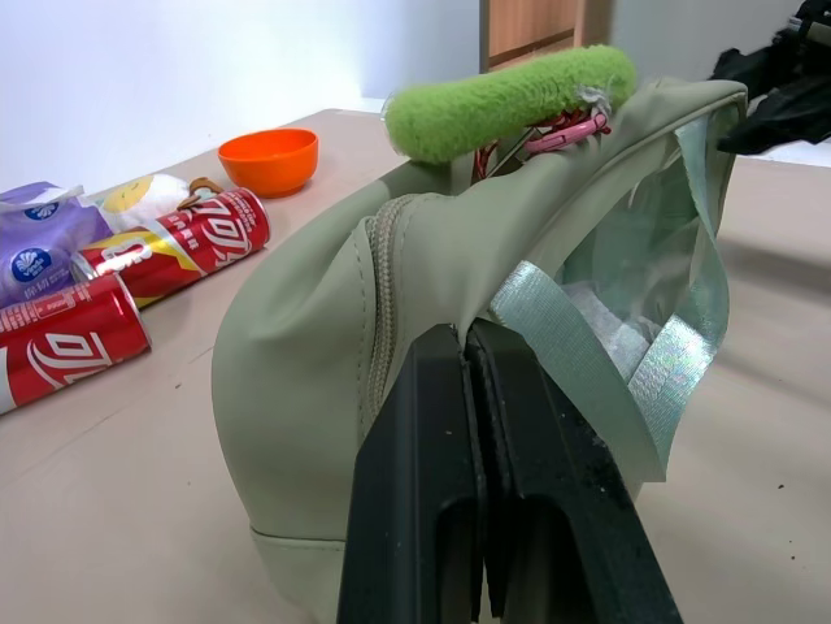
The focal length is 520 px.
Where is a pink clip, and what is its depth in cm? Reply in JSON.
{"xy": [564, 137], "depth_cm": 14.2}
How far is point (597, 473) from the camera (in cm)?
6.1
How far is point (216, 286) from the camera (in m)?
0.414
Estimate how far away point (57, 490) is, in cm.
25.5
